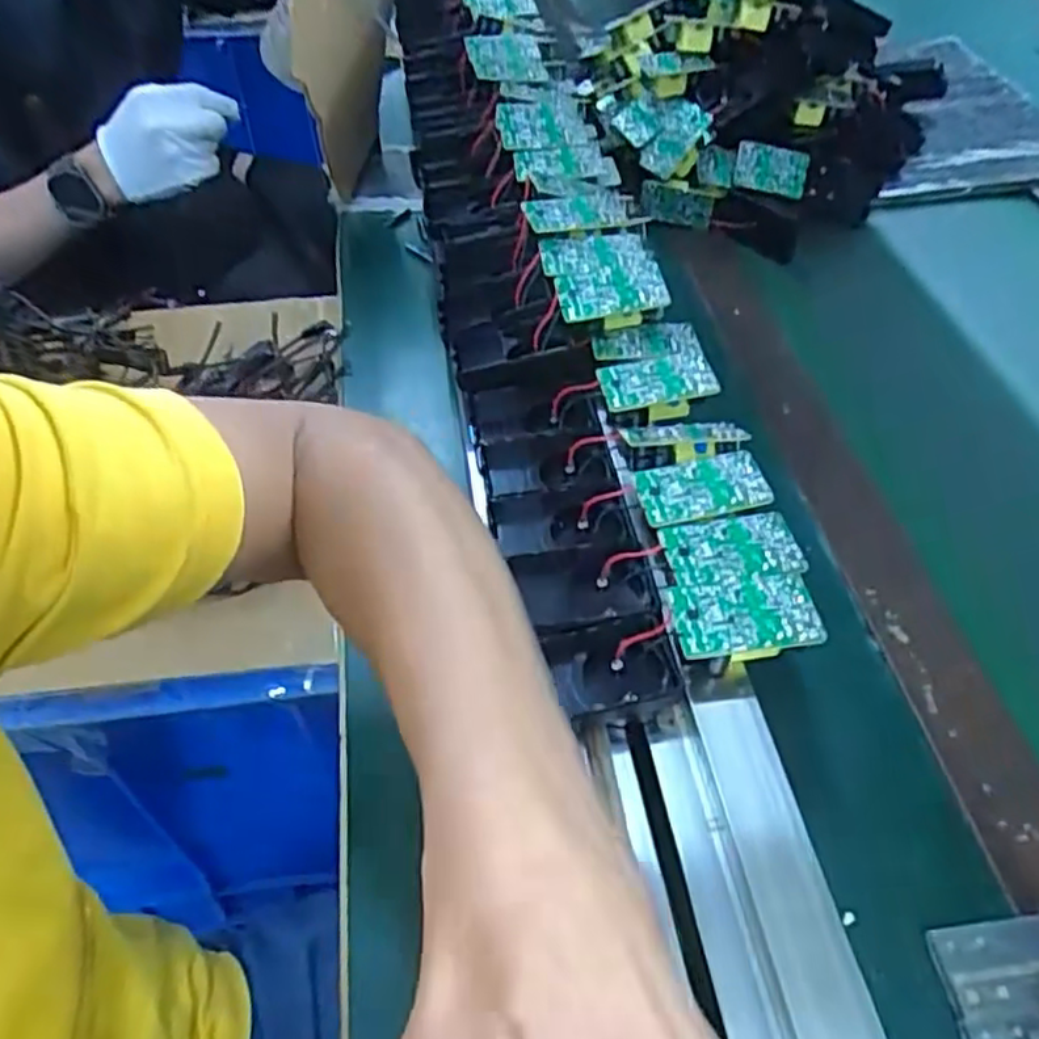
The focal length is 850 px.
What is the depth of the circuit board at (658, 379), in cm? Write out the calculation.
Opposite edges: (601, 392), (714, 372)
Physical size ≈ 6.6 cm
Size in pixels = sqrt((714 - 601)^2 + (392 - 372)^2) = 115 px
Distance = focal length * physical size / size in pixels = 850 * 6.6 / 115 = 48.8 cm
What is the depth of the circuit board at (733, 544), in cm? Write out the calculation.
Opposite edges: (663, 557), (797, 542)
Physical size ≈ 6.4 cm
Size in pixels = sqrt((797 - 663)^2 + (557 - 542)^2) = 135 px
Distance = focal length * physical size / size in pixels = 850 * 6.4 / 135 = 40.3 cm
